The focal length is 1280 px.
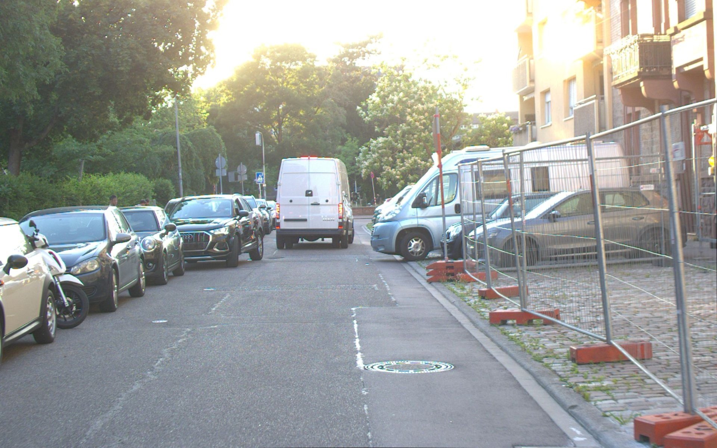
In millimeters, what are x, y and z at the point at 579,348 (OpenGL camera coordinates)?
(2207, -1264, -12649)

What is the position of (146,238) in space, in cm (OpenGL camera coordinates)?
(-332, -30, -2023)

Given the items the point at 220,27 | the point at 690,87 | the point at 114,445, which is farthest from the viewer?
the point at 220,27

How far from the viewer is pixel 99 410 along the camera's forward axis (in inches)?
373

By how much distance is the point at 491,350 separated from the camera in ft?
42.5

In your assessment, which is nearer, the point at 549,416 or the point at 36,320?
the point at 549,416

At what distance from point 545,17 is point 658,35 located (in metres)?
18.3

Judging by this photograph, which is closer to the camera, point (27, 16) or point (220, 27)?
point (27, 16)

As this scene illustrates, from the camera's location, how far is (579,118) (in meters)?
46.5

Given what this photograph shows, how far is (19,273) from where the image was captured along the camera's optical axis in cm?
1240

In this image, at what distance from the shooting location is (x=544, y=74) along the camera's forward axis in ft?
173

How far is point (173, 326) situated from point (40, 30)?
1164cm

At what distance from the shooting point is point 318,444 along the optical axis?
8.11m

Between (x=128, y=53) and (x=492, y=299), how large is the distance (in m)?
19.5

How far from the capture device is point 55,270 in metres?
13.9

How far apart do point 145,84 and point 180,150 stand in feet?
87.4

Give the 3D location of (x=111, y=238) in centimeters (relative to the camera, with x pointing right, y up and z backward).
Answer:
(-381, -29, -1989)

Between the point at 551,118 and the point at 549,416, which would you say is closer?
the point at 549,416

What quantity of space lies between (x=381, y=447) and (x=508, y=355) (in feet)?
15.4

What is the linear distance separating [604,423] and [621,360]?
8.48 feet

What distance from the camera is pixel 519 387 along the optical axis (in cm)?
1050

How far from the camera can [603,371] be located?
35.5 feet

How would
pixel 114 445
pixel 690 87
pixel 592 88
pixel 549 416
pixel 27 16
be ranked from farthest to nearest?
pixel 592 88, pixel 690 87, pixel 27 16, pixel 549 416, pixel 114 445
